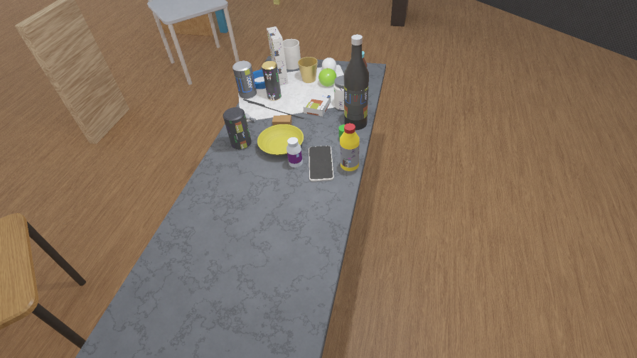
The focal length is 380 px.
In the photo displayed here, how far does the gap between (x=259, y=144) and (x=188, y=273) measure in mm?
451

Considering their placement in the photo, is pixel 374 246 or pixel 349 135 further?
pixel 374 246

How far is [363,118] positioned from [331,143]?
0.432ft

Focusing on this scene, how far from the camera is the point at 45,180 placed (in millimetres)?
2116

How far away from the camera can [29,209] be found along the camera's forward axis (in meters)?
1.972

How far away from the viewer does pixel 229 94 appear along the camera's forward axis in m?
2.607

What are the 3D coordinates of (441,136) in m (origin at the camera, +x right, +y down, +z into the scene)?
(0.698, -0.239, 2.178)

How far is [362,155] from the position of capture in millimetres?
1178

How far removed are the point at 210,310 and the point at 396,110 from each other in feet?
5.985

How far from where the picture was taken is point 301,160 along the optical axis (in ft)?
3.798

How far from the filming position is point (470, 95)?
95.87 inches

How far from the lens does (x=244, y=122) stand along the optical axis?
117.0cm

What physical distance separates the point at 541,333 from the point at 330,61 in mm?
1270

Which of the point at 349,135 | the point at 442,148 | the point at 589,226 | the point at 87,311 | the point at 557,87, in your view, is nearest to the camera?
the point at 349,135

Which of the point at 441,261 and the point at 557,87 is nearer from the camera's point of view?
the point at 441,261

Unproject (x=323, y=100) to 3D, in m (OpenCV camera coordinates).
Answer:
(0.016, -0.274, 1.340)

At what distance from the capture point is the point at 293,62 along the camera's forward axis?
1.530 meters

